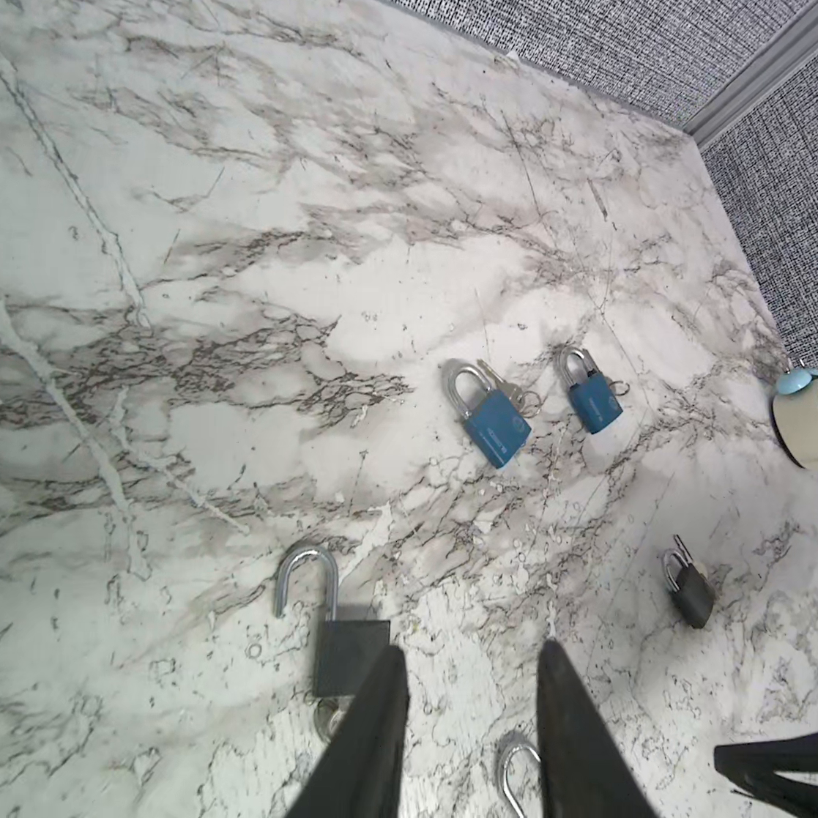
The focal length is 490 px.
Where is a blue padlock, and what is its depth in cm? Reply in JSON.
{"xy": [494, 422], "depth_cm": 30.2}
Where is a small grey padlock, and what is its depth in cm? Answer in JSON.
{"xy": [353, 642], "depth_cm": 21.8}
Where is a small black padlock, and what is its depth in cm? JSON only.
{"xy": [690, 590], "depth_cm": 35.0}
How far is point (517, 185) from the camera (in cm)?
42.6
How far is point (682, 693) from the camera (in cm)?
32.8
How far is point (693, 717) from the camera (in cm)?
32.6
